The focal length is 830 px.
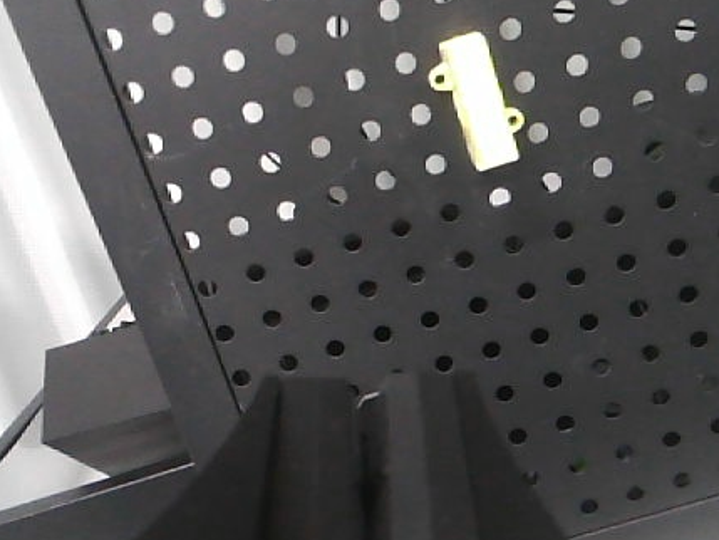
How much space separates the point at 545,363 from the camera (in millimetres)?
265

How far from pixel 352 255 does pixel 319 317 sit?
23 millimetres

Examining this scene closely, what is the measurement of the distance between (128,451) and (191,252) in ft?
0.38

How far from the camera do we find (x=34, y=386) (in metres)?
1.04

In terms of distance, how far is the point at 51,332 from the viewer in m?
1.04

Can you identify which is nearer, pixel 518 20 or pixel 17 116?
pixel 518 20

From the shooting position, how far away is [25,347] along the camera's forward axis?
3.418 feet

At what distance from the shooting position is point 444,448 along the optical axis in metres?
0.09

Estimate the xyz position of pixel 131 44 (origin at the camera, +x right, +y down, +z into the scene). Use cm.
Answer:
(-6.5, -6.5, 23.4)

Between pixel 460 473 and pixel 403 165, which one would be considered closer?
pixel 460 473

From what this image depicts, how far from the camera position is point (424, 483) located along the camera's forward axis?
0.09 m

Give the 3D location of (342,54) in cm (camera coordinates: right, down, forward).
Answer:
(-0.5, -6.2, 23.5)

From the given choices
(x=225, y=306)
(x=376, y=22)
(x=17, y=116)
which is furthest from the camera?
(x=17, y=116)

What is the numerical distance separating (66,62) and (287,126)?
0.07 metres

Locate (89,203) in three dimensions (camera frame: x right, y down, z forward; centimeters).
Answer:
(-8.0, -2.0, 24.7)

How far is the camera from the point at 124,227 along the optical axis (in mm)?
249

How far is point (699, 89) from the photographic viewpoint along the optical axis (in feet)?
0.79

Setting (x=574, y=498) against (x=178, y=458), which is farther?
(x=178, y=458)

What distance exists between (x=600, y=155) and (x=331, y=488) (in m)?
0.18

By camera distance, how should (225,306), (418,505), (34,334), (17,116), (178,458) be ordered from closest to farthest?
(418,505) < (225,306) < (178,458) < (17,116) < (34,334)

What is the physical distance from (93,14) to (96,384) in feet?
0.50

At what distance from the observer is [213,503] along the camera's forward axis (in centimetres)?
8.1

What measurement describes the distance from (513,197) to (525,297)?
33 millimetres
